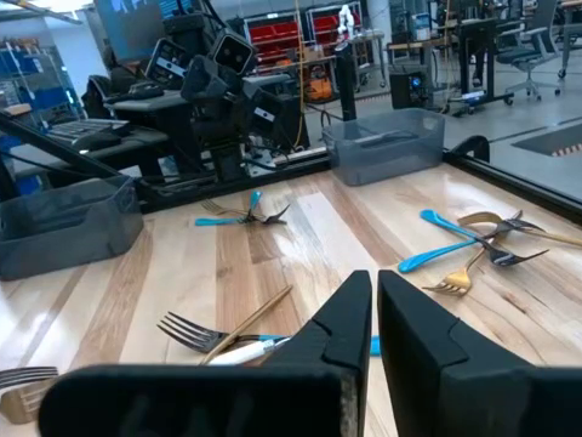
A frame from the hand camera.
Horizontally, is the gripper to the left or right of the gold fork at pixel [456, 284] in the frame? left
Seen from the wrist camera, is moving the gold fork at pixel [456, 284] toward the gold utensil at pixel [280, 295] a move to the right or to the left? left
